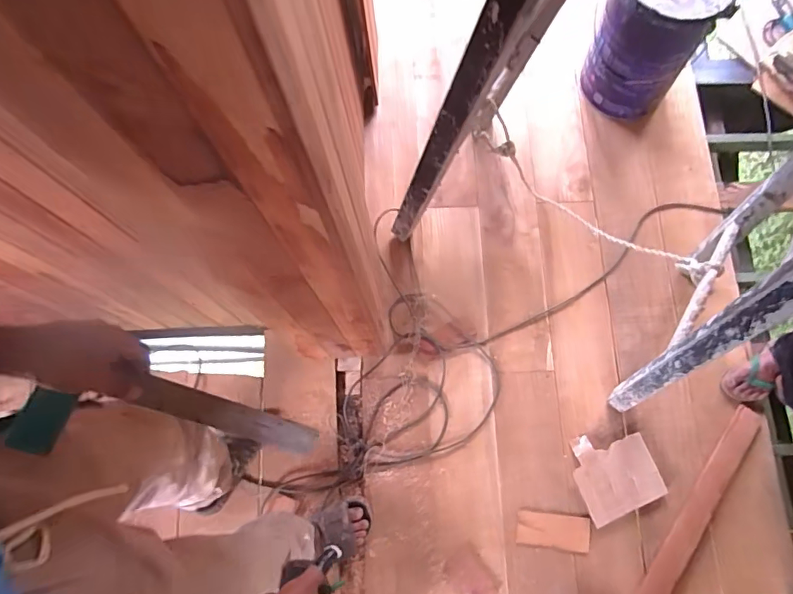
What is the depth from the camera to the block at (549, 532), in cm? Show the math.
Edge pixels: (516, 526), (591, 536)
Real size parallel to the image plane ≈ 19.1 cm
Apparent size = √((591 − 516)² + (536 − 526)²) = 76 px
Focal length ≈ 480 px
Distance from the camera = focal length × real size ÷ apparent size = 480 × 19.1 ÷ 76 = 120.6 cm
